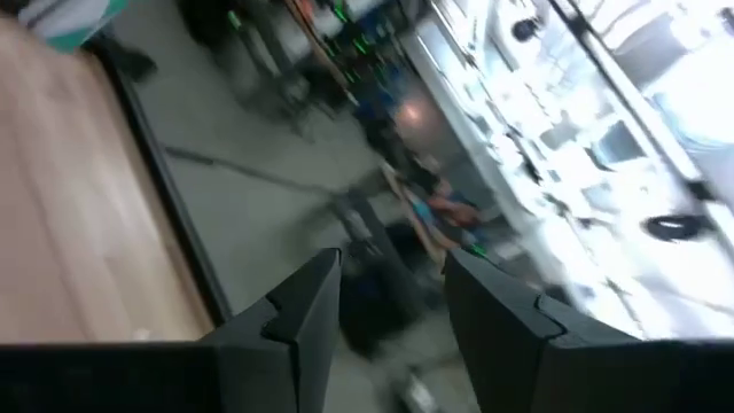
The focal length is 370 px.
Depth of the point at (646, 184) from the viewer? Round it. 3.3 m
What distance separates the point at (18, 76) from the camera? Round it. 0.4 m
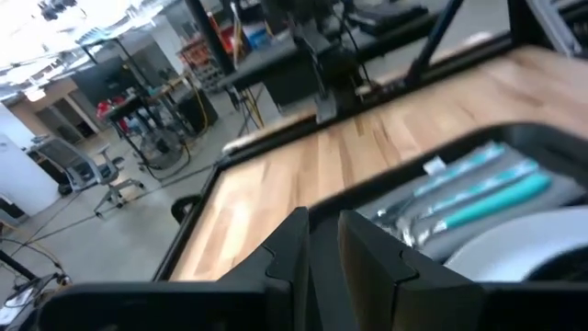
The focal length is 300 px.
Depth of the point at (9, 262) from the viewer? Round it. 2.7 m
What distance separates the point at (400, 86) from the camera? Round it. 0.7 m
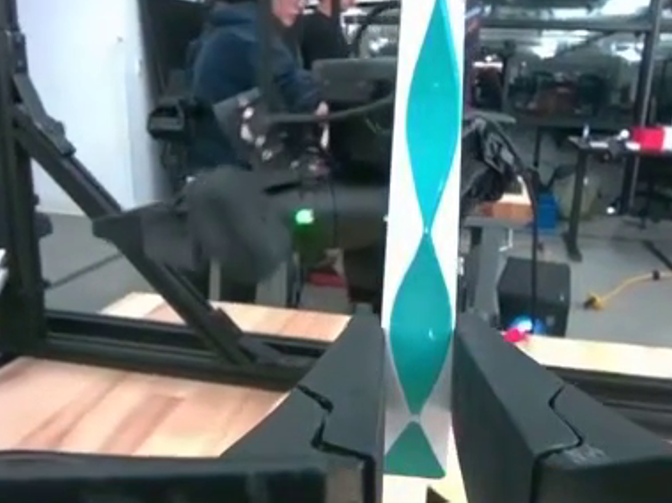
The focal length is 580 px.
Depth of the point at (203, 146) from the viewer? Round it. 1.4 m
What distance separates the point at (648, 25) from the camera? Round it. 4.1 m
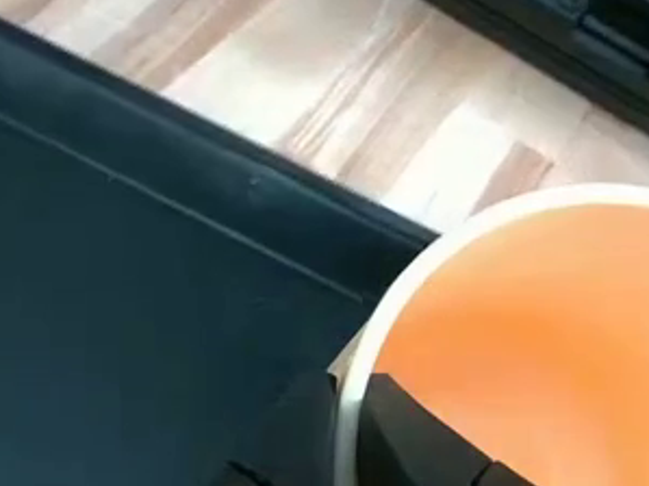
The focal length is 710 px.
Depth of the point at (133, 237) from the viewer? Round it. 0.2 m
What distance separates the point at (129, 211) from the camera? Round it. 0.2 m
